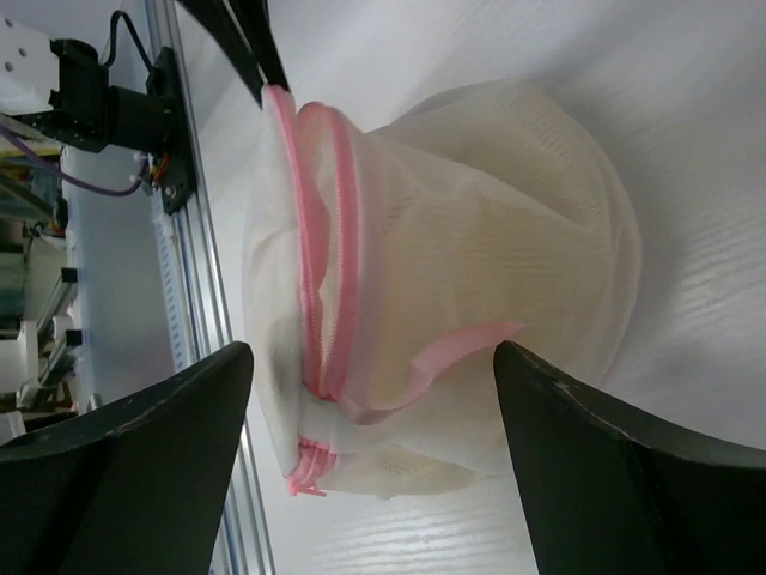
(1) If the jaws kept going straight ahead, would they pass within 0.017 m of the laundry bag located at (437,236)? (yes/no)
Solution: No
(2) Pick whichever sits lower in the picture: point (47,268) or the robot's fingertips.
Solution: The robot's fingertips
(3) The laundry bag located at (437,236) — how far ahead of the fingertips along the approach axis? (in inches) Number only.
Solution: 0.8
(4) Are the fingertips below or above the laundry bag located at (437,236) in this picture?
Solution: Below
